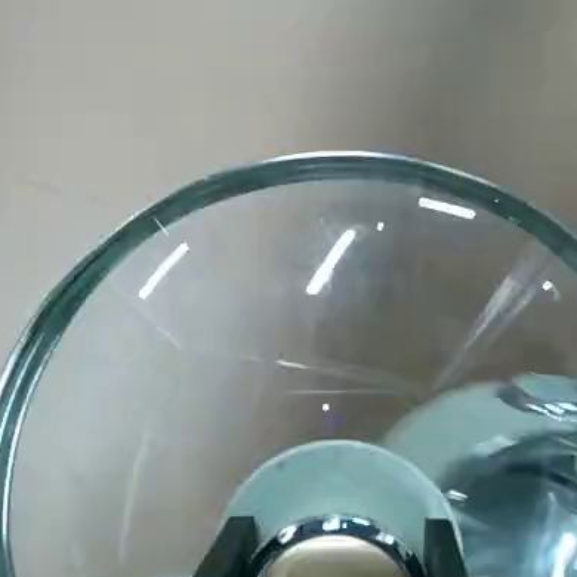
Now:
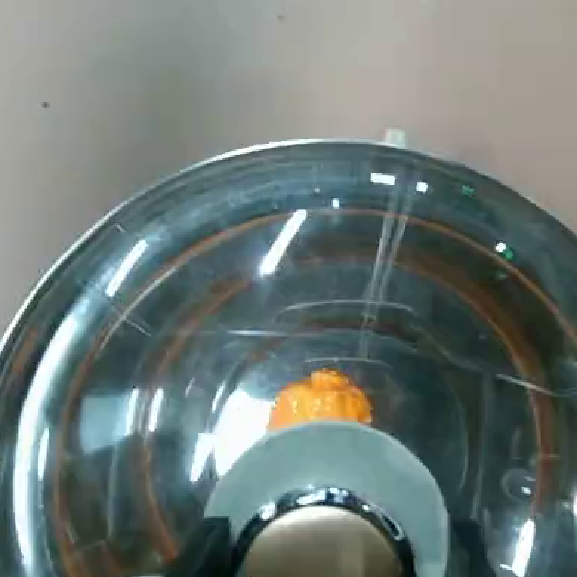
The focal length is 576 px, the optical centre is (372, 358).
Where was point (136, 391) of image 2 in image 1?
hidden
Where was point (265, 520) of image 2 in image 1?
moved
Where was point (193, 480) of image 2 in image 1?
out of view
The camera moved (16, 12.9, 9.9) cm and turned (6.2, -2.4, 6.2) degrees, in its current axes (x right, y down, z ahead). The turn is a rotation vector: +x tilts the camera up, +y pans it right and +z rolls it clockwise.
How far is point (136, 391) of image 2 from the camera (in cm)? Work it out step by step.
Same point in image 1: hidden, so can't triangulate
Depth: about 21.4 cm
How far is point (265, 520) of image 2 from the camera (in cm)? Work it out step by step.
Same point in image 1: it moved, so can't triangulate
Depth: about 12.5 cm
